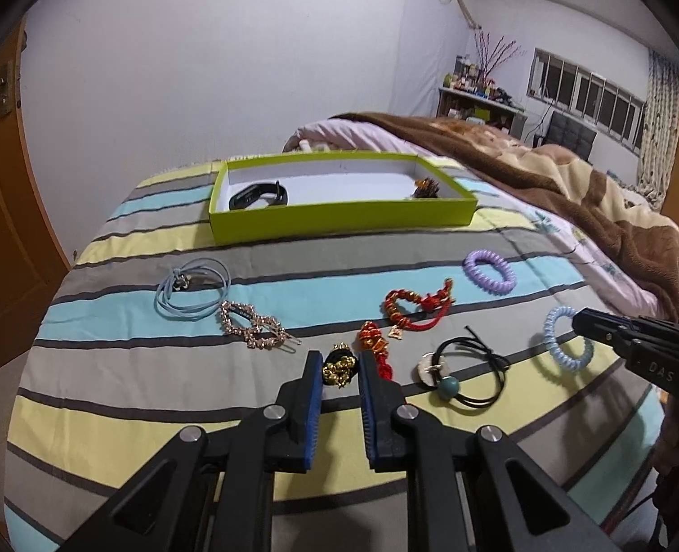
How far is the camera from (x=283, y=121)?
4.104ft

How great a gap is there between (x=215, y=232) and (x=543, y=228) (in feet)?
1.801

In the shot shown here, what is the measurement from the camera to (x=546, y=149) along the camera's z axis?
2.108 ft

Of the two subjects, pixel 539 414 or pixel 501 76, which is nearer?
pixel 539 414

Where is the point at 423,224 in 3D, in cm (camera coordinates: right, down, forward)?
(8.7, -5.4, 27.5)

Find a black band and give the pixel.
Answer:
(256, 192)

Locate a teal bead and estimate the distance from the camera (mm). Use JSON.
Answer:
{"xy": [448, 387], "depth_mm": 136}

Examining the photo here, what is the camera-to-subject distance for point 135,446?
9.8cm

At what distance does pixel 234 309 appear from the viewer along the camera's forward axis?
17.8 centimetres

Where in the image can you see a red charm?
(376, 344)

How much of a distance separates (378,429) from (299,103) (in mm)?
1529

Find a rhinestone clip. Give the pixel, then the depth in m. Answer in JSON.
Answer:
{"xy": [253, 326], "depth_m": 0.171}

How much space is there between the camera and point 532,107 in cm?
168.2

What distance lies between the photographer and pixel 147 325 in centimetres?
16.0

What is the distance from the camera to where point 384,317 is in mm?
186

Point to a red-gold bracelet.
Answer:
[416,305]

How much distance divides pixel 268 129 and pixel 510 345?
4.601 ft

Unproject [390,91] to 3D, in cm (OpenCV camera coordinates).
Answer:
(35.5, -128.7, 158.9)

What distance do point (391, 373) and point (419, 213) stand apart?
0.172 metres

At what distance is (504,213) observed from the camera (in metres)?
0.325

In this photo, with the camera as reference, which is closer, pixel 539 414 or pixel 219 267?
pixel 539 414

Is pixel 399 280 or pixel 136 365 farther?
pixel 399 280

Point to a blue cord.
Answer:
[192,288]
